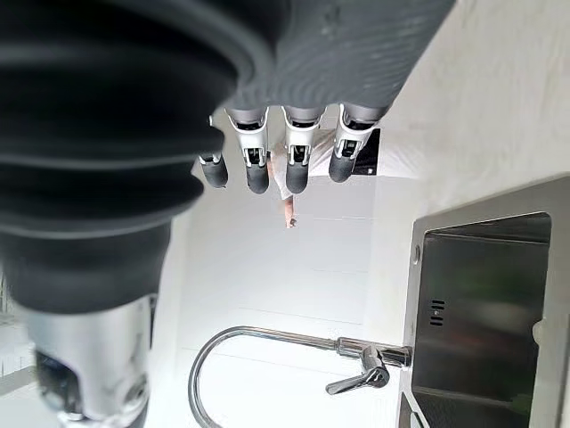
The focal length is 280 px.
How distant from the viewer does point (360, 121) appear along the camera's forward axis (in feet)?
0.425

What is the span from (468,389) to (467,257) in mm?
217

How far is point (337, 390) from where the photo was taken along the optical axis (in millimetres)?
472

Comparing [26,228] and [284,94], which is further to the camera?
[284,94]

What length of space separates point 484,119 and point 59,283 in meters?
0.399

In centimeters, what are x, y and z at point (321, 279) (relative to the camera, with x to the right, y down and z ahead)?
(30.3, 32.1, 175.6)

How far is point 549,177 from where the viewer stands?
8.05 inches

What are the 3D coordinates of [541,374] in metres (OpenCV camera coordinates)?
(0.186, 0.101, 0.191)

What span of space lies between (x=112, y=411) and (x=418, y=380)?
56.0 cm

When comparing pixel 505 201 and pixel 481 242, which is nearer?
pixel 505 201

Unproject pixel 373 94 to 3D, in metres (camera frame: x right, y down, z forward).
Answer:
(0.031, -0.041, 0.086)

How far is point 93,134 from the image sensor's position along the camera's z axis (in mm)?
45

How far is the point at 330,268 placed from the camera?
1729 mm

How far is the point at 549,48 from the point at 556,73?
27 mm

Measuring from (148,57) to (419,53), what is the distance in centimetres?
7.1

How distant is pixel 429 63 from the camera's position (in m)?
0.552

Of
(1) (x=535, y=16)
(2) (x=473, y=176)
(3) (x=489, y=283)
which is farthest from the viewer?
(3) (x=489, y=283)

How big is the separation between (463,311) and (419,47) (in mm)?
519

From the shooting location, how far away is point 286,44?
62 mm

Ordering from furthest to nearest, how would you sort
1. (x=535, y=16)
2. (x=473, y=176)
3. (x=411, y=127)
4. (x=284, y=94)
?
(x=411, y=127)
(x=473, y=176)
(x=535, y=16)
(x=284, y=94)

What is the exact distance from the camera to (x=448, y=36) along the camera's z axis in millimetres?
455

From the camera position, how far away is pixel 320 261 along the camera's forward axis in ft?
5.767
